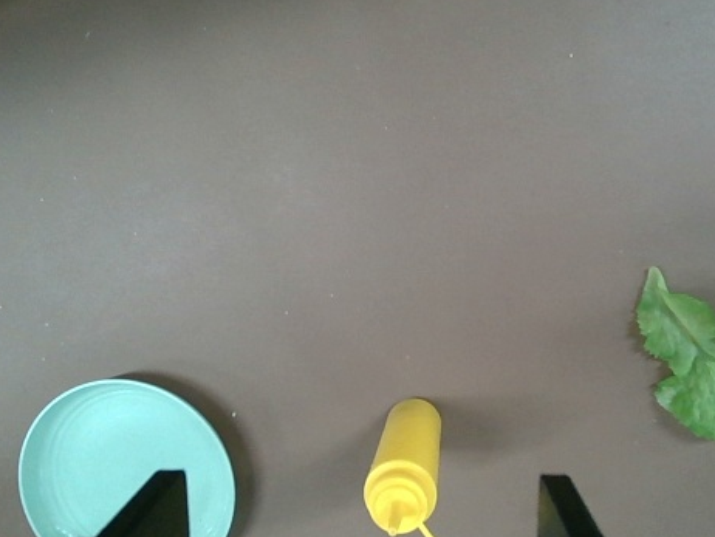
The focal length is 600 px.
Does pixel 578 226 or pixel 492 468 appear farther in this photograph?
pixel 492 468

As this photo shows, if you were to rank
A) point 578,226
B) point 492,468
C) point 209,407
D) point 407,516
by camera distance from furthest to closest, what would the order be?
point 209,407
point 492,468
point 578,226
point 407,516

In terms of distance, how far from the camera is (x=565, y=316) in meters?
0.488

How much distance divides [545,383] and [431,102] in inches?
9.98

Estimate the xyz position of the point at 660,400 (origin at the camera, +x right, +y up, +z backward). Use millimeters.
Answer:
(251, -109, -475)

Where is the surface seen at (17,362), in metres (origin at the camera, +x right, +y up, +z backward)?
(-0.312, -0.087, -0.576)

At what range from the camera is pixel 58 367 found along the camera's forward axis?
56.9 cm

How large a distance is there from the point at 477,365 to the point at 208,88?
12.89 inches

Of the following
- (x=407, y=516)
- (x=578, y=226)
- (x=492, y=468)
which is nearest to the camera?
(x=407, y=516)

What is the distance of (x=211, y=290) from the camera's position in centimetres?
53.6

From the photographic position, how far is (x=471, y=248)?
0.495m

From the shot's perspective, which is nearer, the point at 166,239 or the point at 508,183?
the point at 508,183

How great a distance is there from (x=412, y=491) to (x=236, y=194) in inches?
11.34

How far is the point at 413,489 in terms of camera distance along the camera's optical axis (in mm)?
372

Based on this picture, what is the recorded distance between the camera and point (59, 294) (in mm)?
561

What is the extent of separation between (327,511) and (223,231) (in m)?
0.267

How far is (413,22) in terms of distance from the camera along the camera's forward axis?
1.580 ft

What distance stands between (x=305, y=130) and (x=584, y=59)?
23.3 cm

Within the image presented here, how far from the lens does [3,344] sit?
1.888 feet

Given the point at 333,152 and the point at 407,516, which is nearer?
the point at 407,516

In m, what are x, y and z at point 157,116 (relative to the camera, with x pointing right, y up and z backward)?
(-0.170, 0.130, -0.527)

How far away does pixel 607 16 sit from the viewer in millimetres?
456

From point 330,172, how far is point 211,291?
0.487 feet
